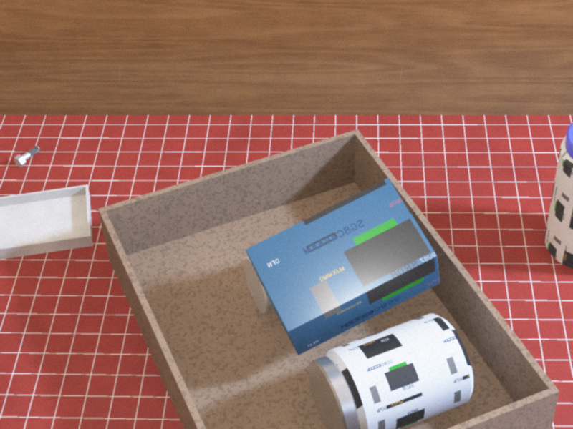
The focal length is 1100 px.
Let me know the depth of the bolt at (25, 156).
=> 131.9 cm
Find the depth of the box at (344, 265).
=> 100.9 cm
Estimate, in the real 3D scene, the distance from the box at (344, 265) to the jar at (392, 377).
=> 11.3 cm
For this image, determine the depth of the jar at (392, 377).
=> 96.4 cm
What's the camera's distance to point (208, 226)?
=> 122.3 cm
